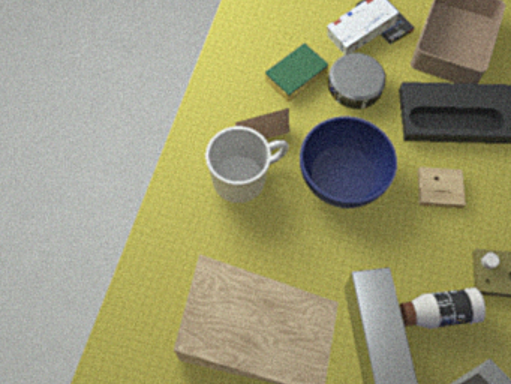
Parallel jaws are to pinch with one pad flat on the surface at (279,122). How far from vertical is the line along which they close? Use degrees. 76
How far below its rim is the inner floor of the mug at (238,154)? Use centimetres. 7.2
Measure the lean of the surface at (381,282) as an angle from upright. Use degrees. 90
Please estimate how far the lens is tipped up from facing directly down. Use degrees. 24
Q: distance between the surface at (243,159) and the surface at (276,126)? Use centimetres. 6.9
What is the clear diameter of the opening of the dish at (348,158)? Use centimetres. 12.6
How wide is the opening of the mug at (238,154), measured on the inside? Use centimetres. 8.0
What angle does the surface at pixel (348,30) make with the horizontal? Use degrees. 9
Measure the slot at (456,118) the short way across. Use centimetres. 3.9
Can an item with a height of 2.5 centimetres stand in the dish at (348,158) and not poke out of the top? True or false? True.
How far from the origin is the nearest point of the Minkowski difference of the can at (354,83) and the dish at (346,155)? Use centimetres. 4.6
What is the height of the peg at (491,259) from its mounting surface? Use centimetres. 1.2
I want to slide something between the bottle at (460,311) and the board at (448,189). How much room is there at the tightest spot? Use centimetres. 12.1
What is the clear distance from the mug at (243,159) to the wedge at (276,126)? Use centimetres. 1.4
